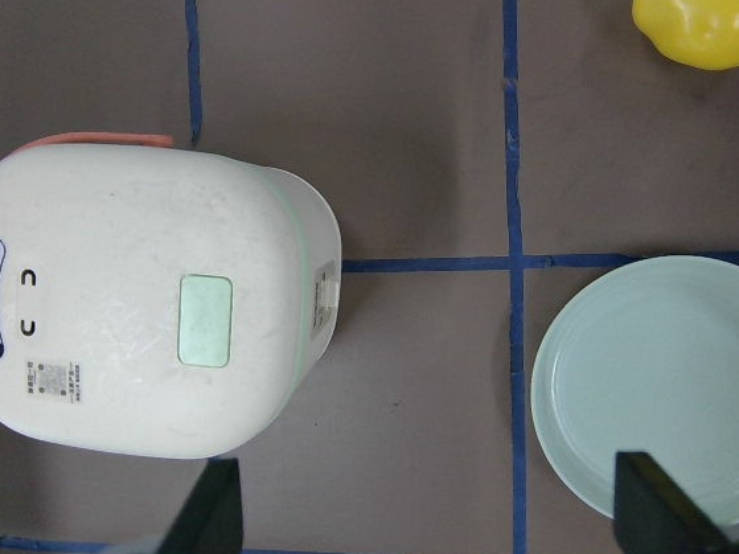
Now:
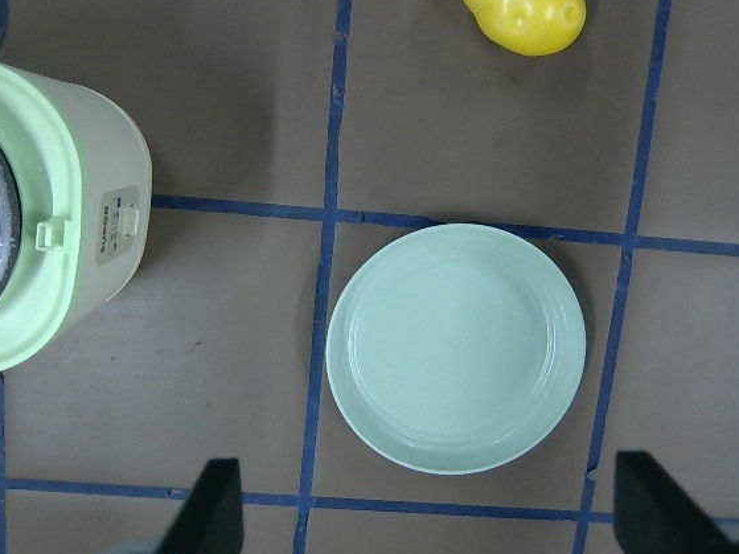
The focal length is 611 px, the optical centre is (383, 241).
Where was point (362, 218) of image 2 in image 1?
[552, 262]
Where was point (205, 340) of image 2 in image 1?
[403, 401]
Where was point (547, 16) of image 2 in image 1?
[737, 25]
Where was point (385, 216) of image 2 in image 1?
[575, 257]
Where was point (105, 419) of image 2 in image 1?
[312, 486]
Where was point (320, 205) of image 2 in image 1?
[505, 253]
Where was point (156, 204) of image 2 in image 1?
[344, 269]
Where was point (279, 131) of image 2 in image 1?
[457, 184]
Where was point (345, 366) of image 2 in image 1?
[552, 420]
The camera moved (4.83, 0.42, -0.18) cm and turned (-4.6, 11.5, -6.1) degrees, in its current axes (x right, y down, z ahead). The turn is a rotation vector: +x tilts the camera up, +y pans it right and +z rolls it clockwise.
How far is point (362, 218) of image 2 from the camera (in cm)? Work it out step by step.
Match in image 1: (552, 262)
Lens distortion: small
Corrected for the turn = (552, 262) rotated by (4.6, -11.5, 6.1) degrees = (425, 224)
Parallax in x = 425 − 362 = 63 px
Pixels from centre = 425 − 383 = 42 px
Depth = (focal length × move right − pixels from centre × move ahead) ÷ parallax = (611 × 4.83 − 42 × (-0.18)) ÷ 63 = (2951.13 − (-7.56)) ÷ 63 = 2958.69 ÷ 63 = 47.0 cm
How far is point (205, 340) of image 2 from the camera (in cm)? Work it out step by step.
Match in image 1: (403, 401)
Lens distortion: small
Corrected for the turn = (403, 401) rotated by (4.6, -11.5, 6.1) degrees = (266, 346)
Parallax in x = 266 − 205 = 61 px
Pixels from centre = 266 − 383 = -117 px
Depth = (focal length × move right − pixels from centre × move ahead) ÷ parallax = (611 × 4.83 − (-117) × (-0.18)) ÷ 61 = (2951.13 − 21.06) ÷ 61 = 2930.07 ÷ 61 = 48.0 cm
